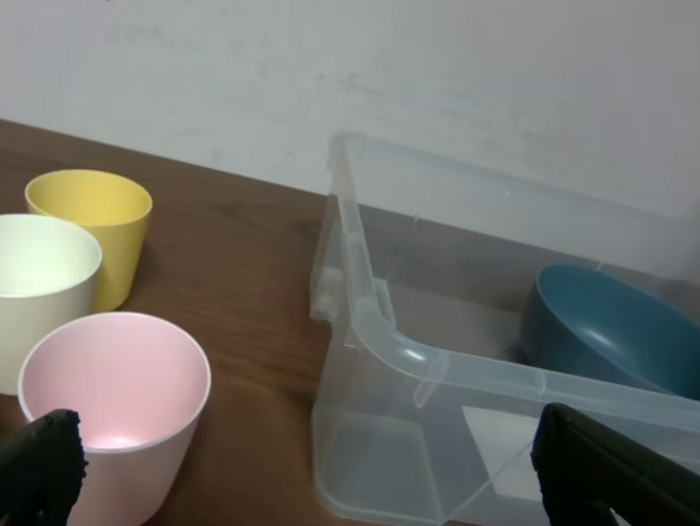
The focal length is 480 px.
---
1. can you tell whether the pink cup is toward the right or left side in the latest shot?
Left.
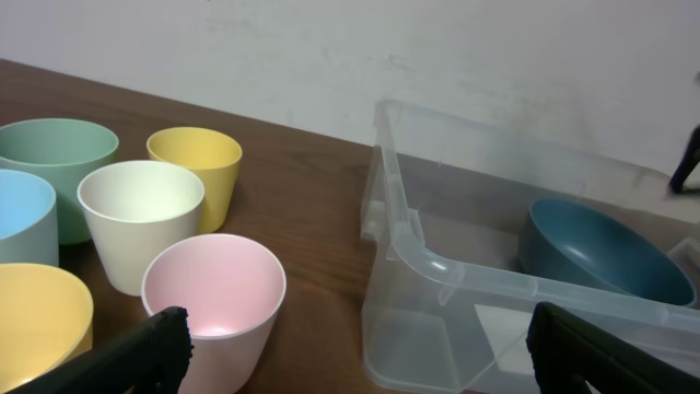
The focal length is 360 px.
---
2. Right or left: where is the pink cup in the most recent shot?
Left.
